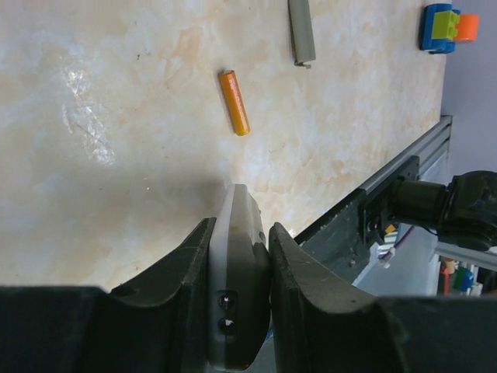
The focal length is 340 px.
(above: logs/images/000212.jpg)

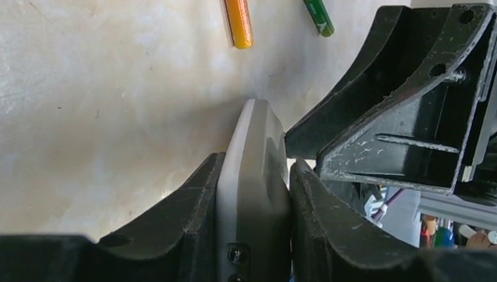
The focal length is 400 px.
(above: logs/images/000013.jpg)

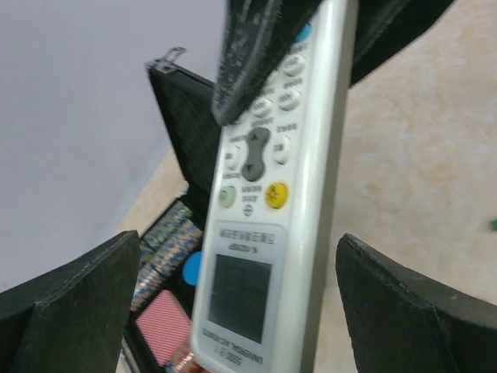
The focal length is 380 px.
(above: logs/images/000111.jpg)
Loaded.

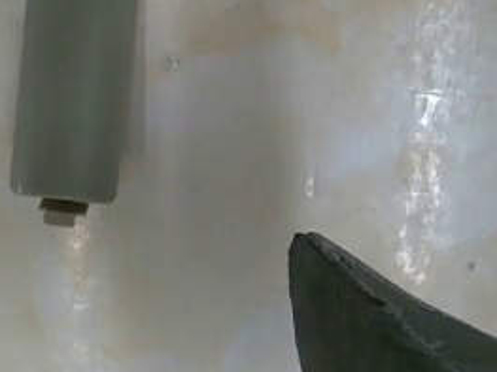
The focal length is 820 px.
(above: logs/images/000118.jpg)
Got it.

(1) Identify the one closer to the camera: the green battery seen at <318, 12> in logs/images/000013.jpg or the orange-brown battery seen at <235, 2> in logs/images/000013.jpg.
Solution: the orange-brown battery
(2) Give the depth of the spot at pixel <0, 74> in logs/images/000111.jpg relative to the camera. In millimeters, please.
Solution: 542 millimetres
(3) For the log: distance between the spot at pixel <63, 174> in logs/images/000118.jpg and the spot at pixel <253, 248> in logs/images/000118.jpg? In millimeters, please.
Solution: 47 millimetres
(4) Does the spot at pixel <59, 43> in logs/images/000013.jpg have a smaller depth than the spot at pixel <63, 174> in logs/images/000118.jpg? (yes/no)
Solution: yes
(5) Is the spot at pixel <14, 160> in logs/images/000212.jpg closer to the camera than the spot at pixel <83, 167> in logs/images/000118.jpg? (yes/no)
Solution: yes
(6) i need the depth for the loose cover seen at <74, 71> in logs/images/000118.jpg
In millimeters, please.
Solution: 173 millimetres
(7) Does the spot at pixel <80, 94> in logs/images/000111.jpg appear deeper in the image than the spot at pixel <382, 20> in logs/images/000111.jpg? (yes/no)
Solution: yes
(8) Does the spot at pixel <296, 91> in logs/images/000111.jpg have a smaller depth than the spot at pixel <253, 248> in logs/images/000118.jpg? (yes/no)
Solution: yes
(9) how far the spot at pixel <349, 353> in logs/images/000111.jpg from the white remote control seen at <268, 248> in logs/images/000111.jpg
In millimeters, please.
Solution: 345 millimetres
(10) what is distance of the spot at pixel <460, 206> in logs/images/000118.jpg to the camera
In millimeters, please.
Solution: 190 millimetres
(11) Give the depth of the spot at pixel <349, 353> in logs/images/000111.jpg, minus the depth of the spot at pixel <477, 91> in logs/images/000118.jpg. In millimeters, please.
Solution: 214 millimetres
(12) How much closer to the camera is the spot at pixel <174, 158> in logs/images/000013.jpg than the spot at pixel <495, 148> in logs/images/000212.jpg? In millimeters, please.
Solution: 460 millimetres
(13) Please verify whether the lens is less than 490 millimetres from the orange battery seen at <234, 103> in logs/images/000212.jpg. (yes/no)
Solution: yes
